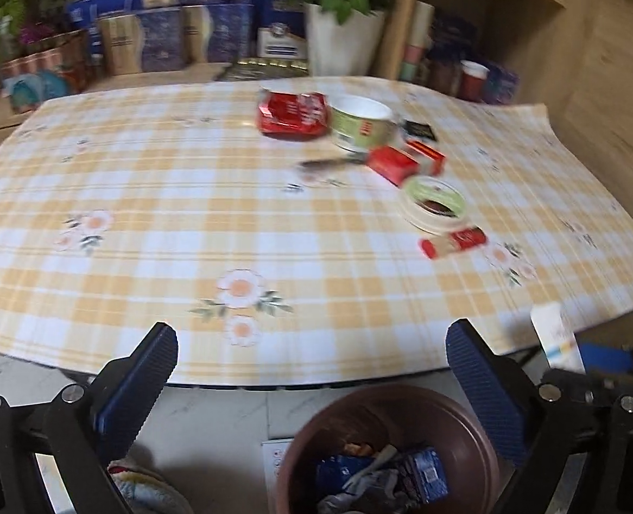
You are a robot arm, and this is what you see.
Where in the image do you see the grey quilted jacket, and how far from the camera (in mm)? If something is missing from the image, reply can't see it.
can't see it
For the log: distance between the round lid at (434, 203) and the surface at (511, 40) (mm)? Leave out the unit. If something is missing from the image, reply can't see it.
785
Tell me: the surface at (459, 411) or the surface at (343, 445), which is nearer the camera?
surface at (459, 411)
